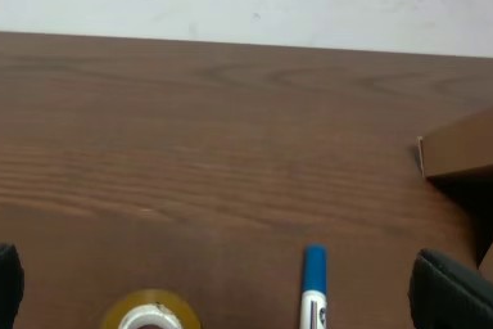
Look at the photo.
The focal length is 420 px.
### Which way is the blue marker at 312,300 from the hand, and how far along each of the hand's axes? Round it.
6 centimeters to the right, 13 centimeters down and 11 centimeters forward to get there.

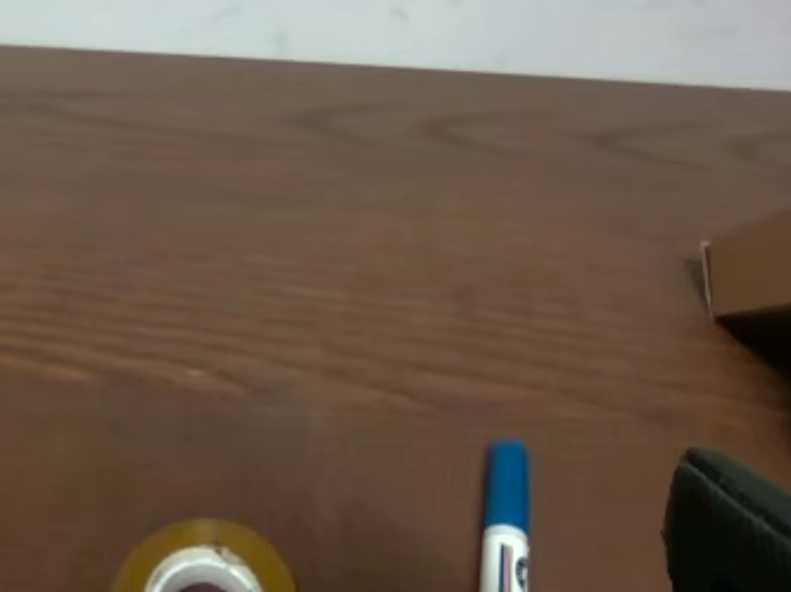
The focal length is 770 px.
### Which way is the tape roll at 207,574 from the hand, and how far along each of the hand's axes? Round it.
3 centimeters to the left, 13 centimeters down and 9 centimeters forward to get there.

